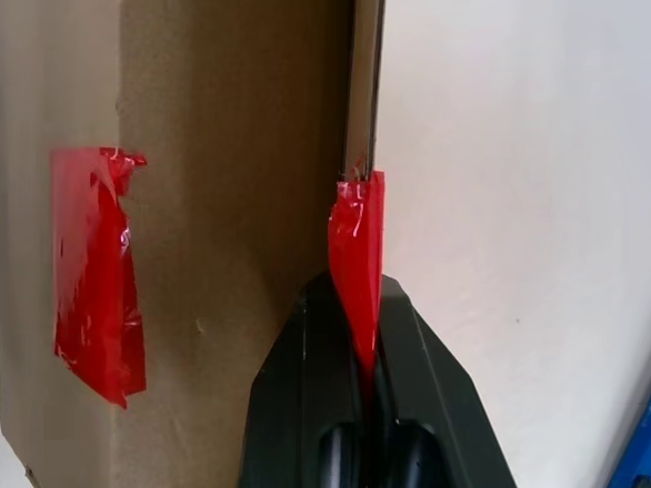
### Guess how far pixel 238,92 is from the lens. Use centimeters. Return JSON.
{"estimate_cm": 9.3}

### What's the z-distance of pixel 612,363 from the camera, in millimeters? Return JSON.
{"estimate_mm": 195}

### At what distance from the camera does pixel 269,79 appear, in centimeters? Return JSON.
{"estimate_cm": 9.6}

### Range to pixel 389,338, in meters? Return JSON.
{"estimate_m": 0.065}

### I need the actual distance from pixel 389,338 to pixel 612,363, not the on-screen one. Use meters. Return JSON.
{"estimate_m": 0.180}

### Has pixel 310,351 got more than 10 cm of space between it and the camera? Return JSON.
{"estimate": false}

